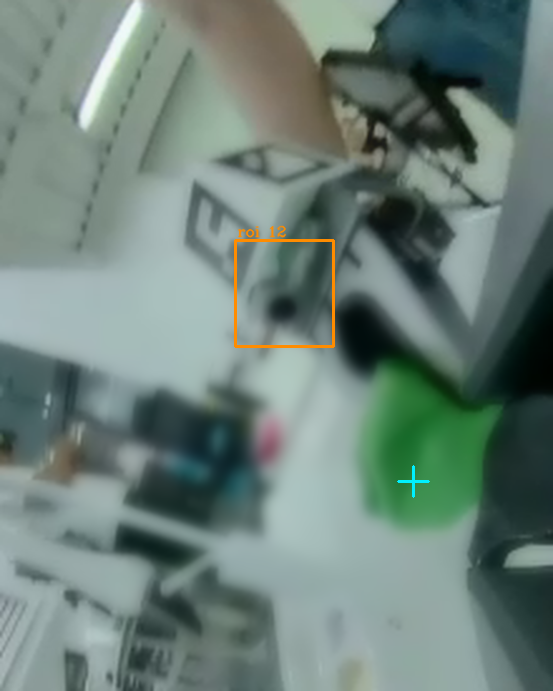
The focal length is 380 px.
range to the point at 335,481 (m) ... 0.431
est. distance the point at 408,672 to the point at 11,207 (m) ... 3.650
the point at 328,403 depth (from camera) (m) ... 0.558
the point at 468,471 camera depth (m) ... 0.160
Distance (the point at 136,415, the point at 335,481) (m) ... 2.612
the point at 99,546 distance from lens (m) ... 1.183
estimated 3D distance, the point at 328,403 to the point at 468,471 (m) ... 0.400
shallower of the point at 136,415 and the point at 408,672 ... point at 408,672
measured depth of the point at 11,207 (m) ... 2.781
